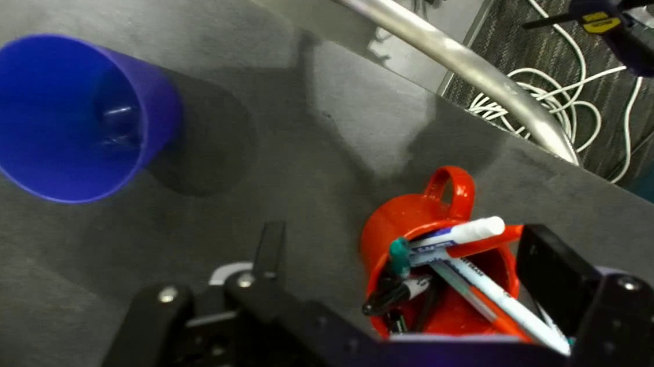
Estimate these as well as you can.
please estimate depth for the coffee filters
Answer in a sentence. No coffee filters in view, so I can't say.
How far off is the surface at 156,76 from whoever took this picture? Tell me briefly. Close to 26.2 cm.
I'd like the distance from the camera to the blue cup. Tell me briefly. Around 23.5 cm.
